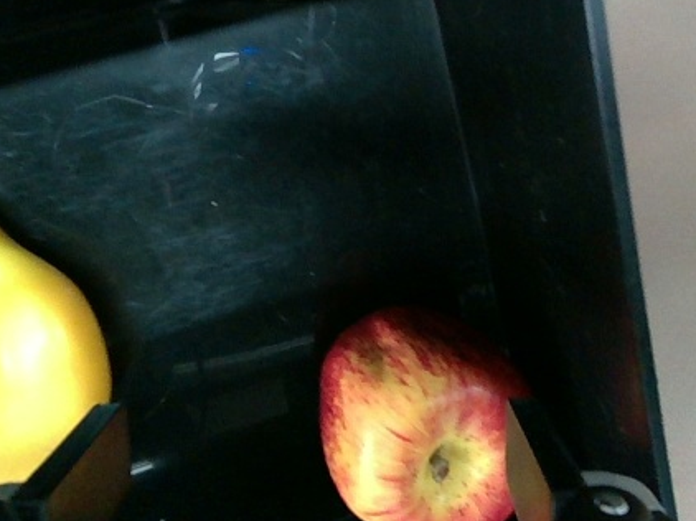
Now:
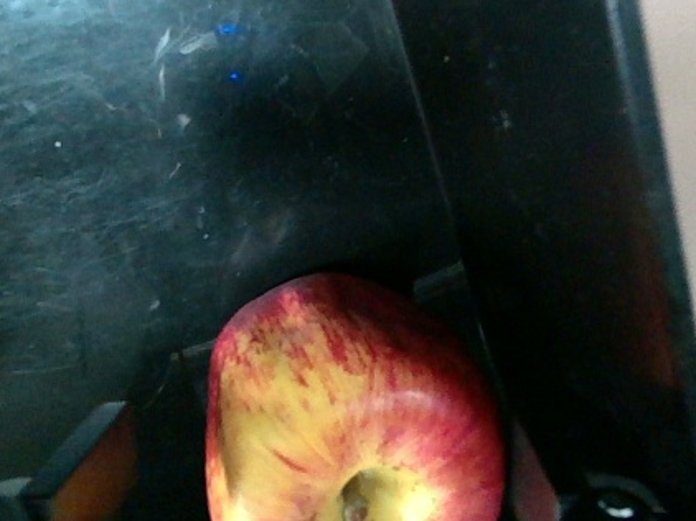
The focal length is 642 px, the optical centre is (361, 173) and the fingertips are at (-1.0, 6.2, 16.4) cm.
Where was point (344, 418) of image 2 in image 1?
[434, 405]
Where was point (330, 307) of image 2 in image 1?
[412, 331]
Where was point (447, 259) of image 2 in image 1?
[481, 279]
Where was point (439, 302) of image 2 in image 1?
[475, 318]
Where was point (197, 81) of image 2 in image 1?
[316, 164]
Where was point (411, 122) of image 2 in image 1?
[459, 173]
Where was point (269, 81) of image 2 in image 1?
[366, 164]
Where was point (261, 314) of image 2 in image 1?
[361, 337]
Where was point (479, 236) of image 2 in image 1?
[510, 274]
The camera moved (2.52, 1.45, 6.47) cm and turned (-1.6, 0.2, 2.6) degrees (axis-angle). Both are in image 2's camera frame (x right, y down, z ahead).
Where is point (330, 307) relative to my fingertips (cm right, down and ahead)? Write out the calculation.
Match in image 1: (412, 331)
Lens distortion: small
With the camera's turn undone = (412, 331) rotated by (1.6, -0.2, -2.6) degrees = (416, 310)
Shift in x = 416 - 330 = 86 px
Pixels from centre = 416 - 361 = 55 px
Depth = (focal length * move right - pixels from centre * move ahead) / shift = (642 * 2.52 - 55 * 6.47) / 86 = (1617.84 - 355.85) / 86 = 1261.99 / 86 = 14.7 cm
Right of the camera = (x - centre x) * depth / focal length = (330 - 361) * 14.7 / 642 = -0.7 cm
Down from the camera = (y - centre y) * depth / focal length = (307 - 173) * 14.7 / 642 = 3.1 cm
Offset = (right, down, depth) - fingertips = (-0.7, 3.1, 14.7) - (-1.0, 6.2, 16.4) = (0.3, -3.1, -1.7) cm
Would closing now pinch that exact spot? no
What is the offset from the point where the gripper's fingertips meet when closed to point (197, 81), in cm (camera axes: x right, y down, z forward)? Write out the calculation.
Match in image 1: (316, 164)
Lens distortion: small
With the camera's turn undone = (316, 164) rotated by (1.6, -0.2, -2.6) degrees = (313, 148)
Shift in x = 313 - 197 = 116 px
Pixels from centre = 313 - 361 = -48 px
Depth = (focal length * move right - pixels from centre * move ahead) / shift = (642 * 2.52 - (-48) * 6.47) / 116 = (1617.84 - (-310.56)) / 116 = 1928.4 / 116 = 16.6 cm
Right of the camera = (x - centre x) * depth / focal length = (197 - 361) * 16.6 / 642 = -4.2 cm
Down from the camera = (y - centre y) * depth / focal length = (81 - 173) * 16.6 / 642 = -2.4 cm
Offset = (right, down, depth) - fingertips = (-4.2, -2.4, 16.6) - (-1.0, 6.2, 16.4) = (-3.2, -8.6, 0.2) cm
Would closing now pinch that exact spot? no
